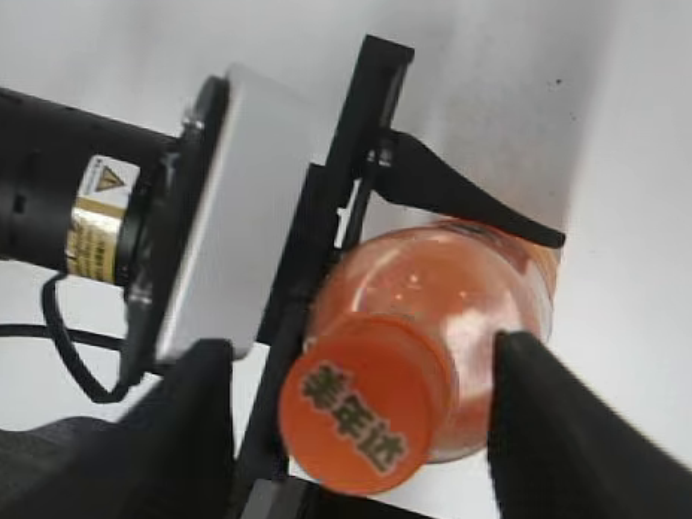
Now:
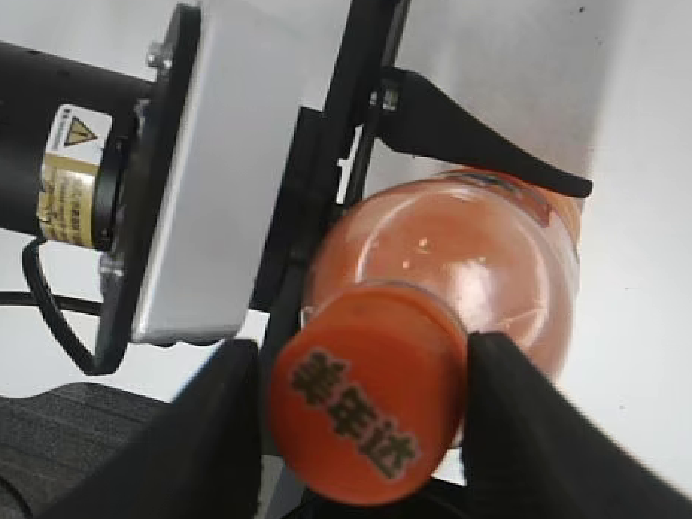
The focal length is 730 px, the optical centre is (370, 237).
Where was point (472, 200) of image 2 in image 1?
[458, 246]
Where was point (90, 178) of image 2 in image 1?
[116, 219]
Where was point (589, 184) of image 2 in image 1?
[563, 236]
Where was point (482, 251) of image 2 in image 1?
[466, 289]
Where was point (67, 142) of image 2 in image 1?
[98, 188]
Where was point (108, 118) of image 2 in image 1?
[135, 168]
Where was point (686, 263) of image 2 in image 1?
[655, 314]
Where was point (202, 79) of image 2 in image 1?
[228, 139]
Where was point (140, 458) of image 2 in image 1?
on the gripper
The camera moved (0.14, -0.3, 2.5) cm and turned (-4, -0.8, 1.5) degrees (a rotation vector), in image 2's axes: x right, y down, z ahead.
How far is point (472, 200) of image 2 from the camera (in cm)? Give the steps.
Same point in image 1: (458, 246)
Lens distortion: small
Corrected for the turn = (458, 246) rotated by (4, 0.8, -1.5) degrees = (468, 193)
Shift in y = 193 − 200 = -7 px, too small to triangulate
Depth by eye ≈ 15.5 cm
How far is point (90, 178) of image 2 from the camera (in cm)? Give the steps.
Same point in image 1: (116, 219)
Lens distortion: small
Corrected for the turn = (116, 219) rotated by (4, 0.8, -1.5) degrees = (125, 175)
Shift in x = 125 − 90 = 35 px
Pixels from centre = 125 − 370 = -245 px
Depth = (focal length × move right − pixels from centre × move ahead) ÷ shift = (730 × 0.14 − (-245) × 2.5) ÷ 35 = (102.2 − (-612.5)) ÷ 35 = 714.7 ÷ 35 = 20.4 cm
